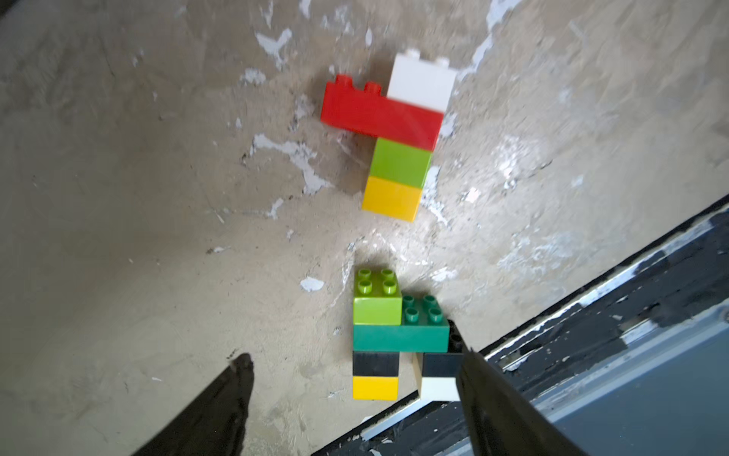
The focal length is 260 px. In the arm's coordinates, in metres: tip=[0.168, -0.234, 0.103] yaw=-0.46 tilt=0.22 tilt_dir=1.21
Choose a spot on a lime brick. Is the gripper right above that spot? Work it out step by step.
Lime brick: pixel (378, 295)
Going straight down, the gripper lands at: (364, 265)
Offset right in the picture: about 0.008 m
Offset up in the picture: about -0.010 m
Picture right, in the arm's axes = (cos(yaw), sin(yaw)) = (cos(-0.46), sin(-0.46)) = (0.896, -0.444)
Picture up, in the arm's axes = (-sin(yaw), cos(yaw)) = (0.444, 0.896)
Move = offset right * picture right + offset up * picture up = 0.008 * (0.896, -0.444) + (-0.010) * (0.444, 0.896) = (0.003, -0.013) m
Target = tip + move = (0.168, -0.234) + (0.003, -0.013) = (0.171, -0.247) m
Length of the move = sqrt(0.003^2 + (-0.013)^2) = 0.013 m
Lined up (within 0.02 m)? 0.013 < 0.02, so yes
